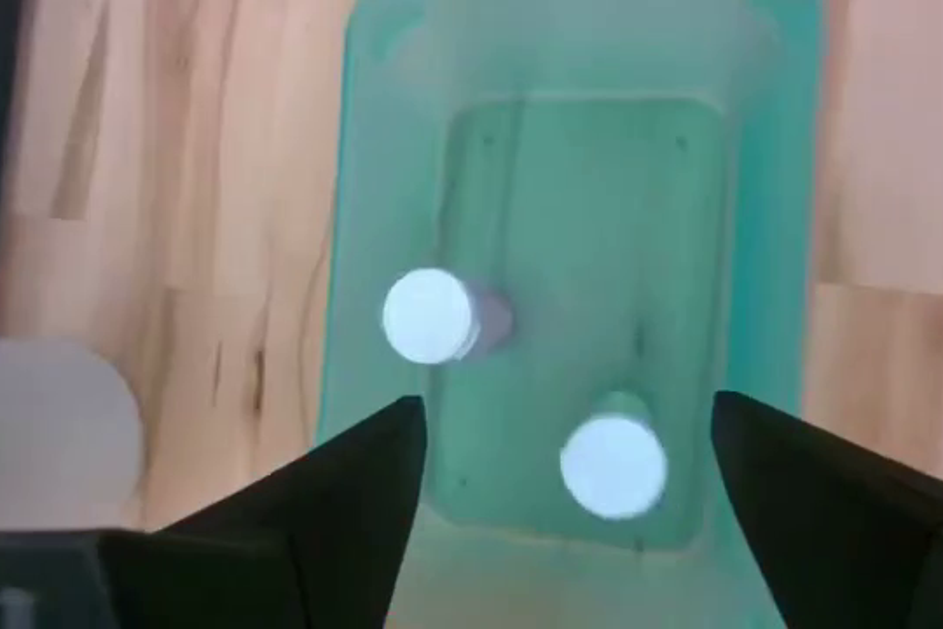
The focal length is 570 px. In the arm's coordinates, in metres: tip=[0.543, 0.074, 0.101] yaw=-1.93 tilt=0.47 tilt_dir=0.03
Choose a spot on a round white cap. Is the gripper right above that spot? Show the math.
Round white cap: at (615, 456)
Going straight down, the gripper lands at: (595, 394)
Error right in the image ~ 0.008 m
Error up in the image ~ -0.015 m
Image right, in the arm's axes = (cos(yaw), sin(yaw)) = (cos(-1.93), sin(-1.93)) = (-0.352, -0.936)
Image up, in the arm's axes = (-sin(yaw), cos(yaw)) = (0.936, -0.352)
Move = error right * image right + error up * image up = 0.008 * (-0.352, -0.936) + (-0.015) * (0.936, -0.352) = (-0.017, -0.002) m
Target = tip + move = (0.543, 0.074) + (-0.017, -0.002) = (0.526, 0.072) m
Length of the move = sqrt((-0.017)**2 + (-0.002)**2) = 0.017 m
Lined up (within 0.02 m)? 0.017 < 0.02, so yes
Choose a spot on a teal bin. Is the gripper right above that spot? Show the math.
Teal bin: at (580, 131)
Going straight down, the gripper lands at: (595, 394)
Error right in the image ~ -0.004 m
Error up in the image ~ 0.099 m
Image right, in the arm's axes = (cos(yaw), sin(yaw)) = (cos(-1.93), sin(-1.93)) = (-0.352, -0.936)
Image up, in the arm's axes = (-sin(yaw), cos(yaw)) = (0.936, -0.352)
Move = error right * image right + error up * image up = -0.004 * (-0.352, -0.936) + 0.099 * (0.936, -0.352) = (0.094, -0.031) m
Target = tip + move = (0.543, 0.074) + (0.094, -0.031) = (0.637, 0.043) m
Length of the move = sqrt(0.094**2 + (-0.031)**2) = 0.099 m
Lined up (within 0.02 m)? 0.099 >= 0.02, so no
